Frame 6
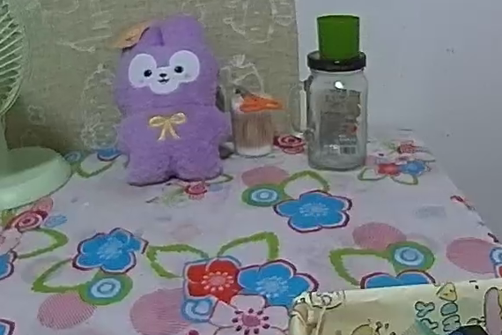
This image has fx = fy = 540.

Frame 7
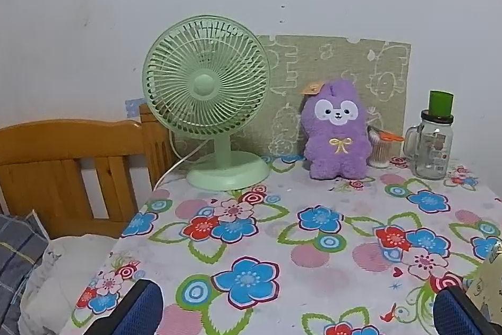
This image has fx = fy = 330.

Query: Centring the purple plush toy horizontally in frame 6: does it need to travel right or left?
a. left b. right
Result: b. right
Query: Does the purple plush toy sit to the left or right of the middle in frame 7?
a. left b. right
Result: b. right
